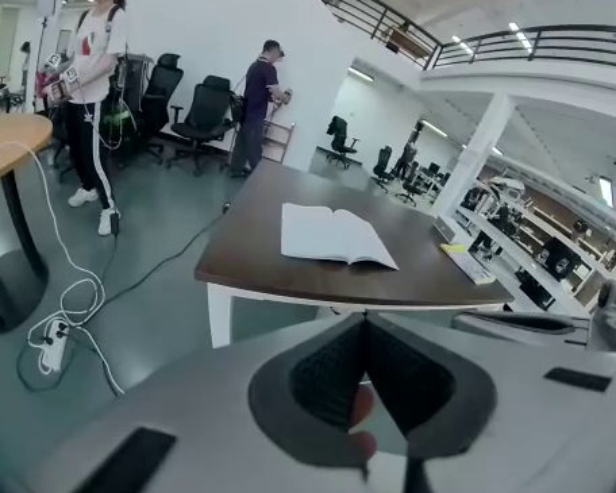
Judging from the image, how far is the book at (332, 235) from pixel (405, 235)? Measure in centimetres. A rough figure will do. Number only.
43

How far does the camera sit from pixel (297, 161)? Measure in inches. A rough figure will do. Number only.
112

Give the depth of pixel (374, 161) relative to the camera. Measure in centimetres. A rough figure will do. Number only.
527

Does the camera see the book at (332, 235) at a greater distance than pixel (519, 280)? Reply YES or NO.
NO

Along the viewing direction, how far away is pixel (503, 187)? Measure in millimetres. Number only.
1564

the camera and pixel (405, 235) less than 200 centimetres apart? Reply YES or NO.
YES

